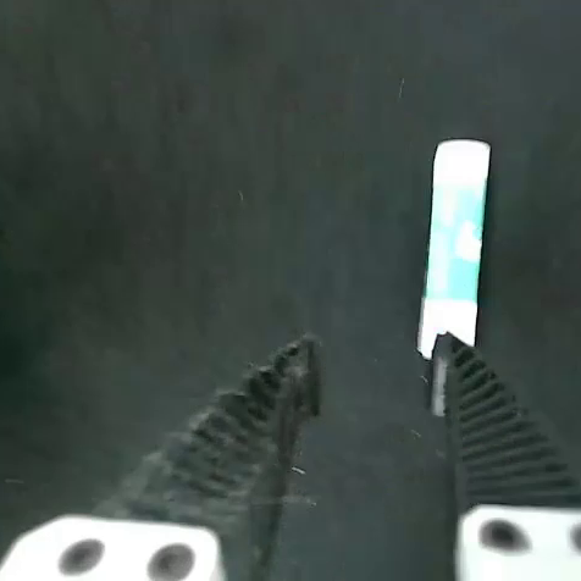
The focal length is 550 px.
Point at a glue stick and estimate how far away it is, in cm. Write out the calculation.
Location: (455, 245)
Opposite edges: (429, 247), (481, 252)
Size in the image = sqrt((481 - 429)**2 + (252 - 247)**2) = 52 px
Real size ~ 1.9 cm
Distance from the camera = focal length * real size / size in the image = 550 * 1.9 / 52 = 20.1 cm
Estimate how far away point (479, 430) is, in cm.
10.0
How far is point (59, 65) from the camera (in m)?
0.20
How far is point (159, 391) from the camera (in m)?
0.21
